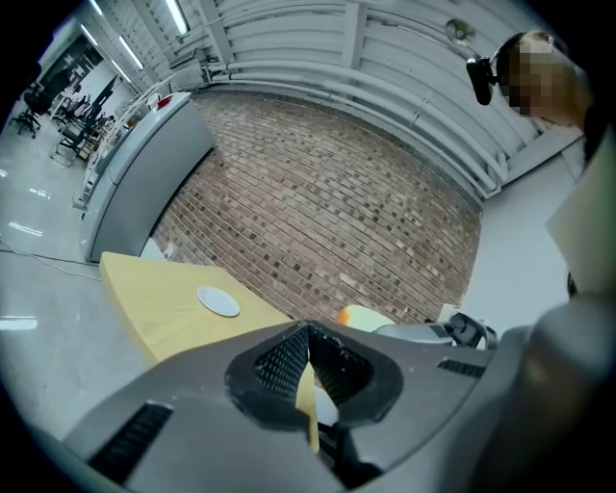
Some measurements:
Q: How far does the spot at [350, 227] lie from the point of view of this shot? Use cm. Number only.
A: 98.8
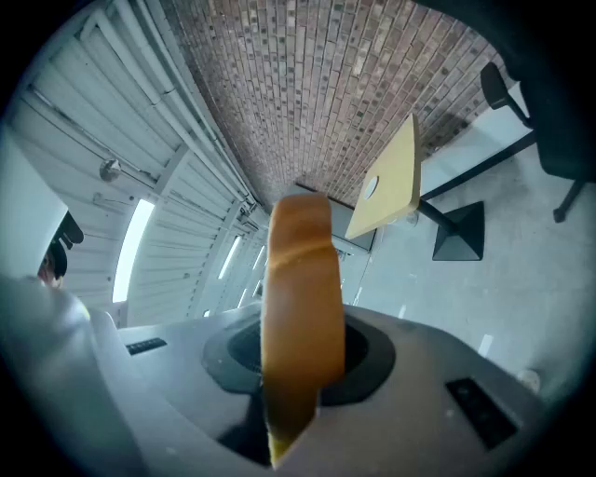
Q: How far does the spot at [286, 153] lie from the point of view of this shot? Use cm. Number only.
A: 156.8
